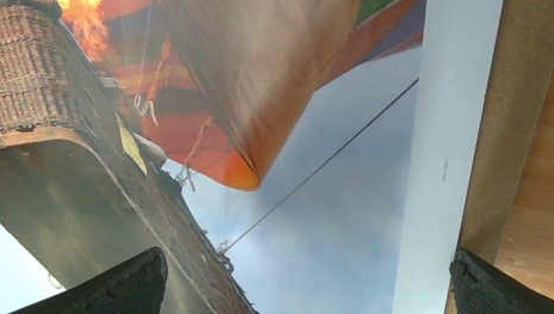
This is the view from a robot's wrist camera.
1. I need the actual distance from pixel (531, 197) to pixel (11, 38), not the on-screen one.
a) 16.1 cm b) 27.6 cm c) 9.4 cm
a)
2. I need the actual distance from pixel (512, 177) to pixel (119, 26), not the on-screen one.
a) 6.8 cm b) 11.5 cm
b)
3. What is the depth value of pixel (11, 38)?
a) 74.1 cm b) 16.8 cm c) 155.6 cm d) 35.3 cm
b)
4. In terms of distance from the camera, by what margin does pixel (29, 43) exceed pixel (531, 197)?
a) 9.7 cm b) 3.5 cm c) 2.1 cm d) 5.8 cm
b)
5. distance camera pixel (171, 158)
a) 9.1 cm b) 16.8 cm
b)
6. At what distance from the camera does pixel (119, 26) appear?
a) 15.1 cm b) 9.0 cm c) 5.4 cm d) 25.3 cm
a)
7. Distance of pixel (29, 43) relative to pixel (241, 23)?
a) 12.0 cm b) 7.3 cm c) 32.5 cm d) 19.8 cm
b)
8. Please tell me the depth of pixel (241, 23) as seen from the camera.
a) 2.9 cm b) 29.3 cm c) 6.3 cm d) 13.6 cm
d)
